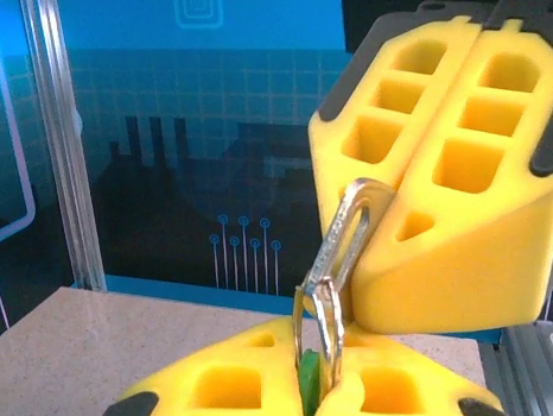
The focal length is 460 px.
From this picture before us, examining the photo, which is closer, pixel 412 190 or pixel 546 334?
pixel 412 190

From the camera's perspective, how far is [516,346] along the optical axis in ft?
2.142

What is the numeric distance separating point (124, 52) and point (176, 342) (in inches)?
17.65

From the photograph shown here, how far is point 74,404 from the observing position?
598 mm

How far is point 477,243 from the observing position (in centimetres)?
7.2

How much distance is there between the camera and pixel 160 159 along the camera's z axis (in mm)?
773

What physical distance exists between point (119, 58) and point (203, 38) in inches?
5.86

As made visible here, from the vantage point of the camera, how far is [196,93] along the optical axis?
0.709 metres

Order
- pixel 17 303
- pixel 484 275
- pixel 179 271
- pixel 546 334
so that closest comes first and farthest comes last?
pixel 484 275 → pixel 546 334 → pixel 17 303 → pixel 179 271

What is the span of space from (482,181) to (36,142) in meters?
0.801

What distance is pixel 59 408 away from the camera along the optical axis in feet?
1.954

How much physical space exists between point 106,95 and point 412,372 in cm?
77.4

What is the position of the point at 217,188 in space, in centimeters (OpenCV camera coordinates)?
(-9.6, -3.3, 76.5)

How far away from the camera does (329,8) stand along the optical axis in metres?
0.608

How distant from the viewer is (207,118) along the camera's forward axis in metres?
0.721

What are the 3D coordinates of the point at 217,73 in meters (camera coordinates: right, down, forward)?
(-0.088, -0.202, 0.687)

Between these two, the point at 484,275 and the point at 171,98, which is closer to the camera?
the point at 484,275

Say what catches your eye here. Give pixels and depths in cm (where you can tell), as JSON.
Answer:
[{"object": "silver keyring", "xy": [329, 328]}, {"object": "key", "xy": [349, 231], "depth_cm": 7.7}]
